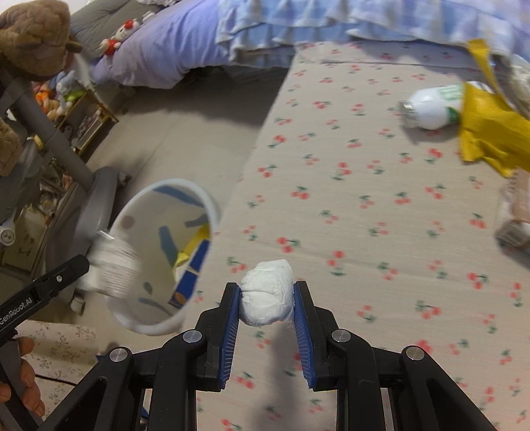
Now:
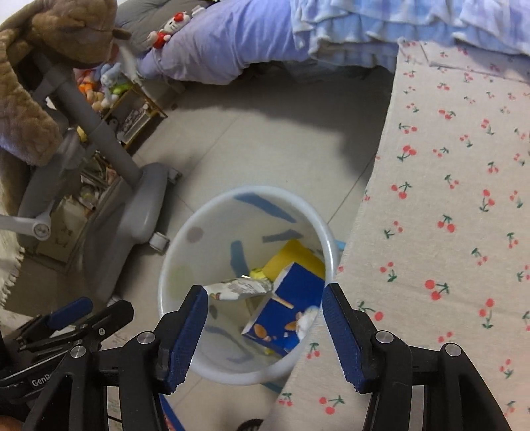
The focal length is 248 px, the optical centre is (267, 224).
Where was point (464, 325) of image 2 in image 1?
[314, 273]
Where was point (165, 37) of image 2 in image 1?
[115, 45]
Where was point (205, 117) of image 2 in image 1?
[152, 120]
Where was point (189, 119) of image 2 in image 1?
[138, 123]
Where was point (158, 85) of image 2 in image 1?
[110, 90]
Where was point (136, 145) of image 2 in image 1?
[90, 150]
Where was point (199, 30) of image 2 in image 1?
[145, 39]
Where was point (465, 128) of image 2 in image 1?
[336, 113]
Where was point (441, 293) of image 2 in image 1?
[291, 247]
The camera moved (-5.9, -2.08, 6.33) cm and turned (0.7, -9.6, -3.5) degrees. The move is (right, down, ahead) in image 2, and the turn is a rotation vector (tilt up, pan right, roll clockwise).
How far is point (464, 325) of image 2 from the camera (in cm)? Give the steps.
Match in image 1: (314, 273)
Lens distortion: too large to triangulate
Depth by eye ≈ 10.5 cm
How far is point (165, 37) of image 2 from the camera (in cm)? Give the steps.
Match in image 1: (115, 45)
Lens distortion: too large to triangulate
Depth by eye ≈ 84.4 cm
